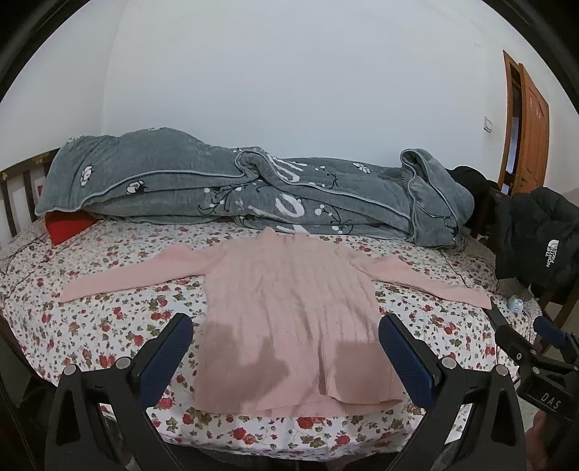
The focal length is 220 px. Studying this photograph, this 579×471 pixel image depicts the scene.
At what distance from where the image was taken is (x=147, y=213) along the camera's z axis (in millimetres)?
649

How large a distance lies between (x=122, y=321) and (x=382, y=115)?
120.4 centimetres

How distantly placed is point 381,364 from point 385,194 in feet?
1.967

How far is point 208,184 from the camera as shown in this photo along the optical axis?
650mm

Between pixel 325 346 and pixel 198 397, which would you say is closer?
pixel 198 397

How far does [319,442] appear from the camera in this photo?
0.724ft

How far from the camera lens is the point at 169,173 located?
0.591 metres

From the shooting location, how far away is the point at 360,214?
0.711m

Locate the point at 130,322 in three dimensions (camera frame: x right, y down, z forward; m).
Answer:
(-0.280, 0.127, 0.315)

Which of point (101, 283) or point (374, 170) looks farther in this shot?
point (374, 170)

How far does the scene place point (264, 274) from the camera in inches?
19.63

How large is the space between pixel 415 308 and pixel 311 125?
837mm

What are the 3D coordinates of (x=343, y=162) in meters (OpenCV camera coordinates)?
(0.254, -0.392, 0.902)

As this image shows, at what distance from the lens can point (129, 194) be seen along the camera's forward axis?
56.7 cm

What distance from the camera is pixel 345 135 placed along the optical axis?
35.22 inches

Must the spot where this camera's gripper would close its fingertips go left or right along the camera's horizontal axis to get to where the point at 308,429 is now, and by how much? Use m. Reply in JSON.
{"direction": "right", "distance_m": 0.031}

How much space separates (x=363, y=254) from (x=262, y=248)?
29.2 centimetres

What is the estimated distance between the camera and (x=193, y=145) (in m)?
0.675

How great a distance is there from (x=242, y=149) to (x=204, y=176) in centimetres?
21.2

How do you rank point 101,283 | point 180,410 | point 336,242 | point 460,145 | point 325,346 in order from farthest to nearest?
point 460,145 → point 336,242 → point 101,283 → point 325,346 → point 180,410

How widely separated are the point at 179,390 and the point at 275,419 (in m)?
0.143

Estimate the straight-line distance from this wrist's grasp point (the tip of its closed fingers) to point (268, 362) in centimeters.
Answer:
21.7

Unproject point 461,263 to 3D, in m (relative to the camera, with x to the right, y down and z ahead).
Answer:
(0.646, 0.043, 0.632)

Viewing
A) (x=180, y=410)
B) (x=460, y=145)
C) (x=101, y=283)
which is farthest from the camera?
(x=460, y=145)

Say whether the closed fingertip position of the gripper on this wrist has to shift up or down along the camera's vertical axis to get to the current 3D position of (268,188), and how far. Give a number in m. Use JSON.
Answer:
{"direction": "up", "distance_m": 0.233}

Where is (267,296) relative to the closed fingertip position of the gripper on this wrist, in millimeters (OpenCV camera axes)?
(-37, 53, 300)

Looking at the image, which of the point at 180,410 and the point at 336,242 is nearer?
the point at 180,410
